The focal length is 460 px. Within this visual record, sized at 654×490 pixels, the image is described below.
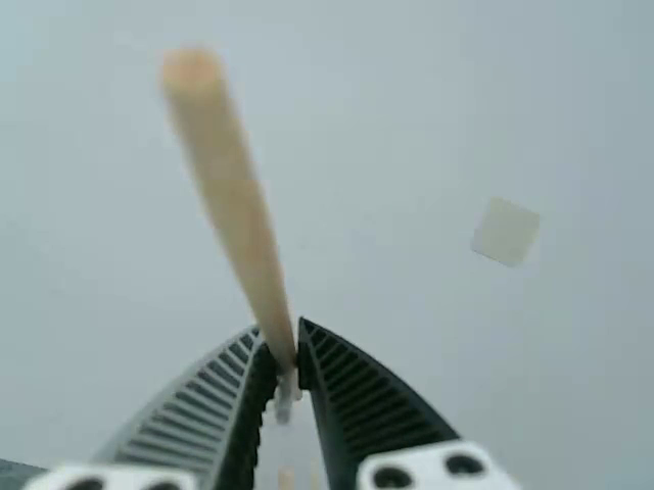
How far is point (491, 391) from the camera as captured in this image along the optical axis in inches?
19.42

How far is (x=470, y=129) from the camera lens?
1.452 feet

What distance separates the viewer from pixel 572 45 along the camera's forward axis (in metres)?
0.428

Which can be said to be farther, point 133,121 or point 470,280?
point 470,280

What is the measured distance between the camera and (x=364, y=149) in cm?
44.0

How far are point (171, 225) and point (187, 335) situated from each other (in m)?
0.109

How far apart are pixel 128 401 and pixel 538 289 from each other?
0.427 m

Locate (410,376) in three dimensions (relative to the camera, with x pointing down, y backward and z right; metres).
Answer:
(0.137, -0.483, 0.089)

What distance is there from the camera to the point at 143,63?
41.4 cm

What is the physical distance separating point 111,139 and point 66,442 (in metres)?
0.300

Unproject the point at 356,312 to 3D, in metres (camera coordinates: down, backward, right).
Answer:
(0.068, -0.465, 0.031)

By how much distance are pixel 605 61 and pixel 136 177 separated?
450 millimetres

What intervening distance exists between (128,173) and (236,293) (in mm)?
150

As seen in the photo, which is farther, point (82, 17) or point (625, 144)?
point (625, 144)

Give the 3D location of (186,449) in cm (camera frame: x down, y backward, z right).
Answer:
(3.5, -7.9, -2.4)

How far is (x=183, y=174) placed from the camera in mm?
430

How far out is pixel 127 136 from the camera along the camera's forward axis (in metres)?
0.420

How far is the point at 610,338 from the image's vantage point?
1.613ft

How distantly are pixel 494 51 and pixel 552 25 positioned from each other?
5.6cm

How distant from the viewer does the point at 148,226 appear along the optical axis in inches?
17.07
